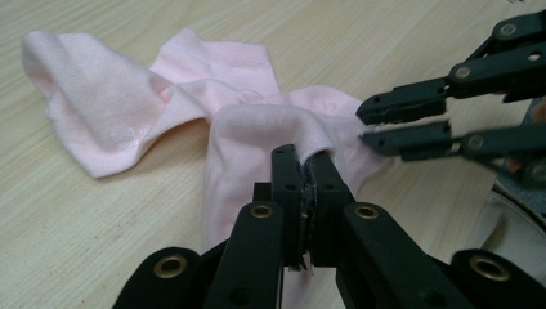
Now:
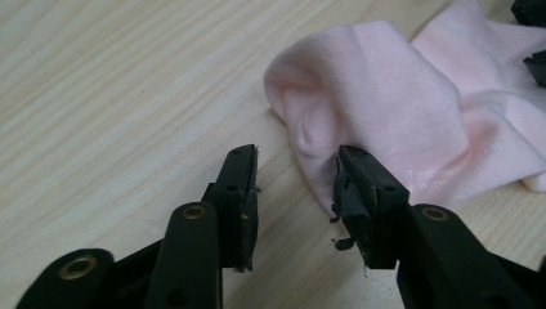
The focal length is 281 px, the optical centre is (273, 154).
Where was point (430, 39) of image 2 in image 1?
[162, 54]
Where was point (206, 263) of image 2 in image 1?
on the gripper
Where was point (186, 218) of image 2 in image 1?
on the gripper
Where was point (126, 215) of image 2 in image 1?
out of view
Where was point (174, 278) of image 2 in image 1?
on the gripper
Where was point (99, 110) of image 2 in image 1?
out of view
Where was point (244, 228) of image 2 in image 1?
on the gripper
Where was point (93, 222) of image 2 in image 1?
out of view
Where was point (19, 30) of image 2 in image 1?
out of view
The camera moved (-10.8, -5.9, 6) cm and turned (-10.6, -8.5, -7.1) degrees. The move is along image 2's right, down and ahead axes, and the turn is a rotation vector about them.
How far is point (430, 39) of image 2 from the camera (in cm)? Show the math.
In image 1: (162, 54)
Lens distortion: small
With the camera's turn undone = (162, 54) rotated by (10.6, 8.5, 7.1) degrees = (217, -15)
Parallax in x = 217 − 430 = -213 px
Pixels from centre = 217 − 273 = -56 px
Depth = (focal length × move right − pixels from centre × move ahead) ÷ parallax = (281 × (-10.8) − (-56) × 6) ÷ (-213) = (-3034.8 − (-336)) ÷ (-213) = -2698.8 ÷ (-213) = 12.7 cm
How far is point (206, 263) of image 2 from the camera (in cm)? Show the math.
In image 1: it moves with the camera, so can't triangulate
Estimated depth ≈ 5.3 cm
